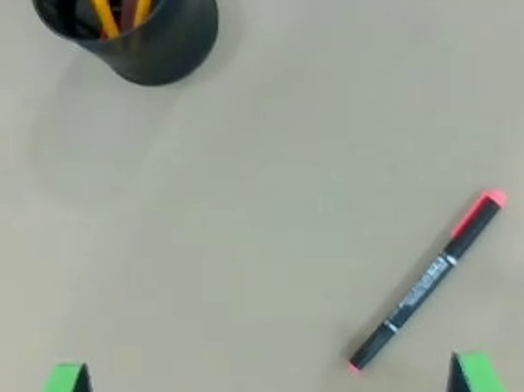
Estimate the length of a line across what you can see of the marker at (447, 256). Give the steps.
Real size ≈ 13.7 cm
Edges: (354, 372), (500, 191)
Apparent size = √((500 − 354)² + (372 − 191)²) = 233 px
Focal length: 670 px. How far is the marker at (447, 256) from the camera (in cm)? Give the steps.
Depth = focal length × real size ÷ apparent size = 670 × 13.7 ÷ 233 = 39.4 cm
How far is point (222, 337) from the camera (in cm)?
40.5
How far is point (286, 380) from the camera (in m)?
0.396
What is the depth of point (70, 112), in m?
0.435
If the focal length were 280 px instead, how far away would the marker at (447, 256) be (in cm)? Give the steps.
Depth = focal length × real size ÷ apparent size = 280 × 13.7 ÷ 233 = 16.5 cm
